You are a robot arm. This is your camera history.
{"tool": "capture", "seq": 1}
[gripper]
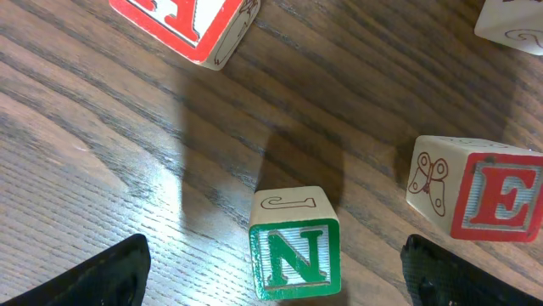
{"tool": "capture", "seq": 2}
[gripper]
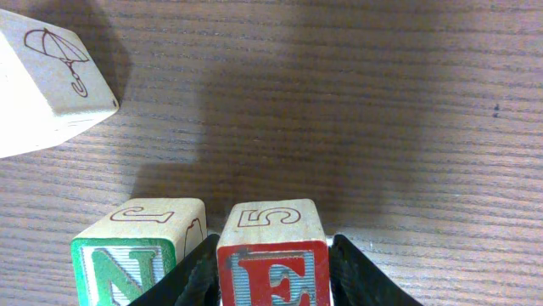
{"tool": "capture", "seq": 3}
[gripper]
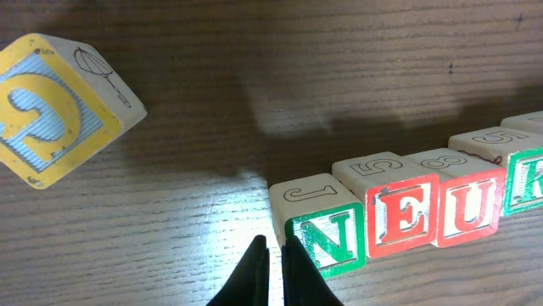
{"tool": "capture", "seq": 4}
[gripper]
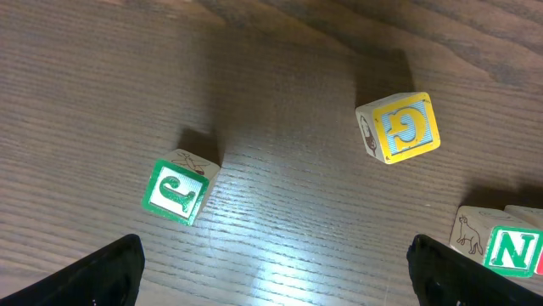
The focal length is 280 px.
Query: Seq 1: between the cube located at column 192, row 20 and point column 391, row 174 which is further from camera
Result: point column 391, row 174
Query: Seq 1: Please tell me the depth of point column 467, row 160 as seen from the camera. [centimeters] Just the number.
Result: 8.5
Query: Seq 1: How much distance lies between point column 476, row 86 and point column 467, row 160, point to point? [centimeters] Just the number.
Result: 4.3
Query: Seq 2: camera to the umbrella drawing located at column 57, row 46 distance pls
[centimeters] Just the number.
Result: 7.9
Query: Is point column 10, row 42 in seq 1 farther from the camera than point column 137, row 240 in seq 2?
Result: Yes.
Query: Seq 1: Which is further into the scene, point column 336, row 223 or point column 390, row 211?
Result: point column 390, row 211
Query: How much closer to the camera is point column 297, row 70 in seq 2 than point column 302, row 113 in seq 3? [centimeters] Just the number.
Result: 2.3
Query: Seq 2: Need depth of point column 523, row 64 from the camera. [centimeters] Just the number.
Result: 9.0
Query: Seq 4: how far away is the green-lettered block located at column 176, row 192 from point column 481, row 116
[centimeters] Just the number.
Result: 18.5
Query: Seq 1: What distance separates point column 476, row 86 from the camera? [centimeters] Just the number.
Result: 10.8
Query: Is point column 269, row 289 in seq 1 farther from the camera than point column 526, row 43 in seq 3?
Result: No.
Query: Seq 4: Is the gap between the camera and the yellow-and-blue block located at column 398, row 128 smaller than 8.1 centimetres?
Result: No.
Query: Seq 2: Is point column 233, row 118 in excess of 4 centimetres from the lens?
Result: Yes.
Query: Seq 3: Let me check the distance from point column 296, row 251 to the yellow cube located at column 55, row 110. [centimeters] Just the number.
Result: 7.5
